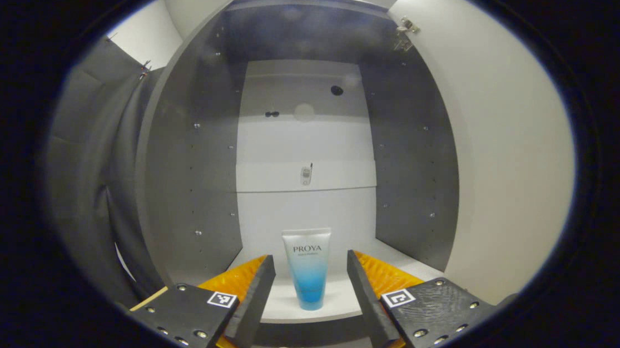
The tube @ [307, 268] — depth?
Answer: About 16.9 centimetres.
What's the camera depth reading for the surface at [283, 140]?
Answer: Somewhere near 45.4 centimetres.
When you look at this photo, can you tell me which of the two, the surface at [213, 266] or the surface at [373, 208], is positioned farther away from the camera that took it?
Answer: The surface at [373, 208], it's more distant.
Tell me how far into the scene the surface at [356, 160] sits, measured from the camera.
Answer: The depth is 47.5 centimetres.
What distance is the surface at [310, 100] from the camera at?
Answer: The camera is 46.9 centimetres from the surface at [310, 100].
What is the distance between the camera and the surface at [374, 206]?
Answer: About 47.4 centimetres from the camera.
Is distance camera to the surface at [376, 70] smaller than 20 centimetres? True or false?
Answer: false
